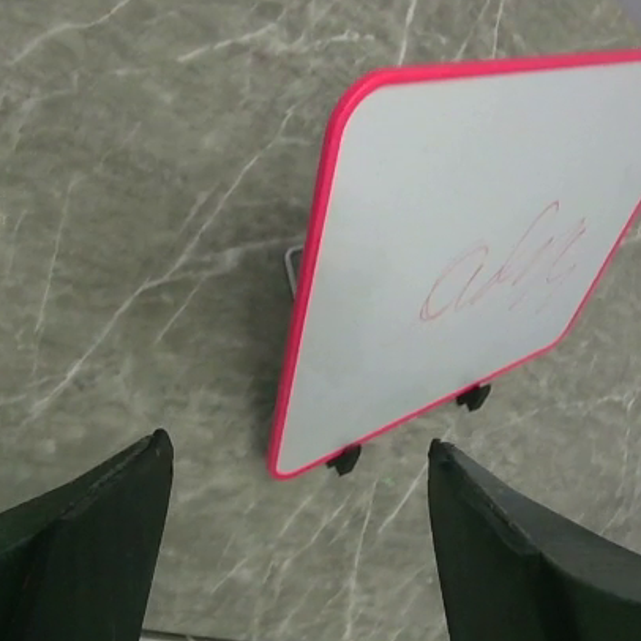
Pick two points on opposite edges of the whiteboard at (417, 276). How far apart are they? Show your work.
Physical size ≈ 29.6 cm
Endpoints: (304, 469), (547, 57)
Size in the image = √((547 - 304)² + (469 - 57)²) = 478 px
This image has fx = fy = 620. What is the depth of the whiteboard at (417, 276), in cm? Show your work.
Distance = focal length · physical size / size in the image = 620 · 29.6 / 478 = 38.4 cm
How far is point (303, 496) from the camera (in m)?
0.486
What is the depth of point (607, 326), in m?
0.690
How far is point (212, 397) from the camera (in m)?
0.436
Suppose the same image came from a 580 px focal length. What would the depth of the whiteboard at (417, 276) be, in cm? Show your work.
Distance = focal length · physical size / size in the image = 580 · 29.6 / 478 = 35.9 cm
